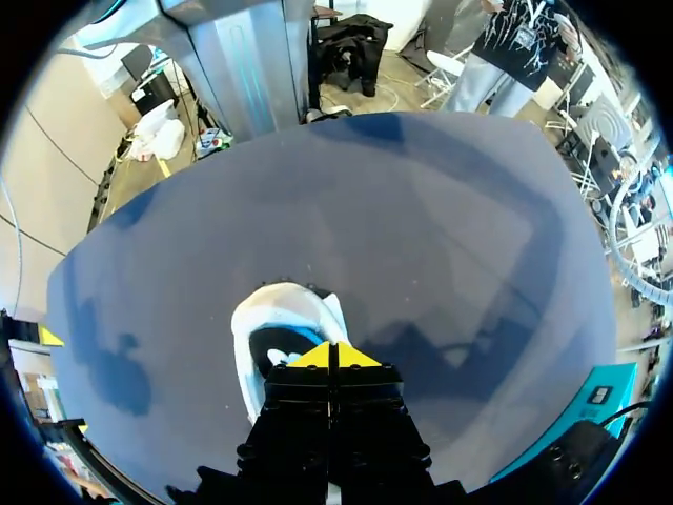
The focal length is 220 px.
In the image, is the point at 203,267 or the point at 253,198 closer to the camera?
the point at 203,267

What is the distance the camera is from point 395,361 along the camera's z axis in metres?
0.21

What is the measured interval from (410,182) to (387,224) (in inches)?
3.01

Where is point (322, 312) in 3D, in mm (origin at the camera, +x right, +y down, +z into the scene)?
(-7, 31, 123)

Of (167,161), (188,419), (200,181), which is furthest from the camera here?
(167,161)

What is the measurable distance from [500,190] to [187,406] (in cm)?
55.4

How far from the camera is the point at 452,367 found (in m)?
0.21

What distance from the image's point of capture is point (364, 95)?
1.44 meters

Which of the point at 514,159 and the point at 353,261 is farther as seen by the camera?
the point at 514,159

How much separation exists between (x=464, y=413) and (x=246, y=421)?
25.9cm

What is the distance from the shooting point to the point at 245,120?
20.55 inches

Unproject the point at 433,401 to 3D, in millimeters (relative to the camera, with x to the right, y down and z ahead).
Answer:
(112, 163, 195)

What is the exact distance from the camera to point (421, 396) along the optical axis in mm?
198

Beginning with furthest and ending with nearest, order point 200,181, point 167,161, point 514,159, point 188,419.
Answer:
point 167,161
point 514,159
point 200,181
point 188,419

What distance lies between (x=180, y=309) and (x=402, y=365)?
272mm

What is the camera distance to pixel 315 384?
2.86 inches

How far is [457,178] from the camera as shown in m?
0.28

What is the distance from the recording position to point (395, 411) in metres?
0.06

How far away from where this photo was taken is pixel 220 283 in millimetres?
237

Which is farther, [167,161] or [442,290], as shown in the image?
[167,161]

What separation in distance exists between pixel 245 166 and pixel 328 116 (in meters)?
0.80

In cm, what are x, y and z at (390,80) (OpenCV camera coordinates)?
(52.0, -165.0, 153.9)

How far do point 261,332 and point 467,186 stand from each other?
32.5 cm
